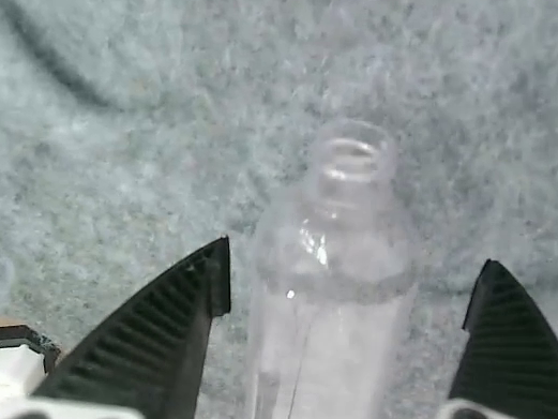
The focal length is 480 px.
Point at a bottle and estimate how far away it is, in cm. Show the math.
Position in the image: (335, 278)
Endpoints: (253, 275), (416, 282)
Apparent size = sqrt((416 - 253)^2 + (282 - 275)^2) = 163 px
True size ≈ 5.1 cm
Distance = focal length * true size / apparent size = 480 * 5.1 / 163 = 15.0 cm
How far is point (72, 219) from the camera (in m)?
0.15
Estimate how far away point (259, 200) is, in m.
0.14
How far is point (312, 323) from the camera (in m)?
0.16
